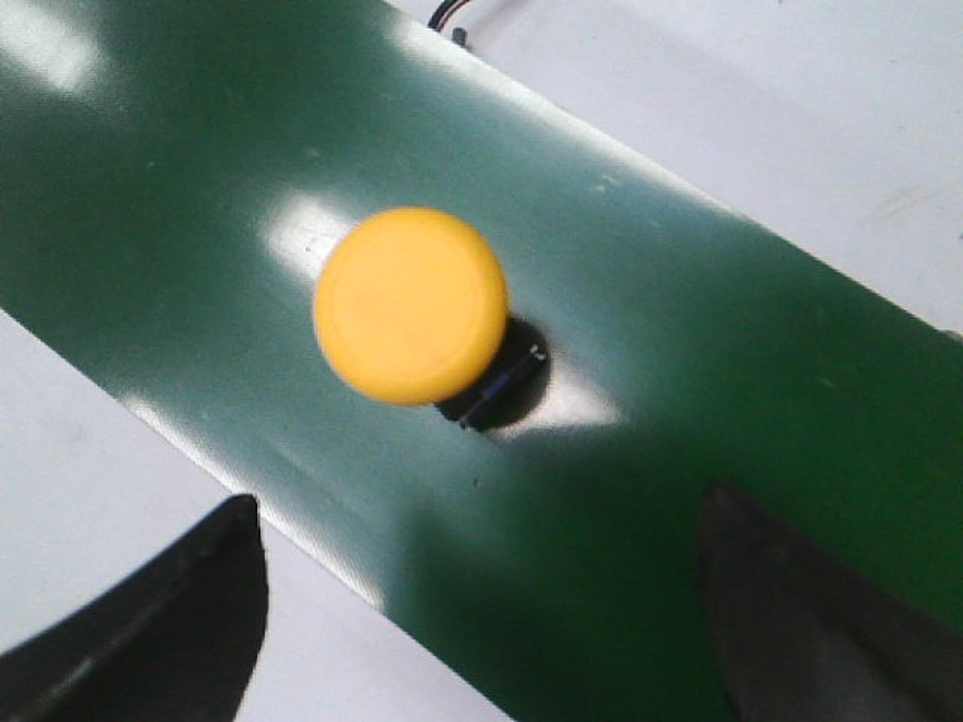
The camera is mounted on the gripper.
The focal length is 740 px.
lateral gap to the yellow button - 16 millimeters to the left
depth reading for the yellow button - 136 millimeters
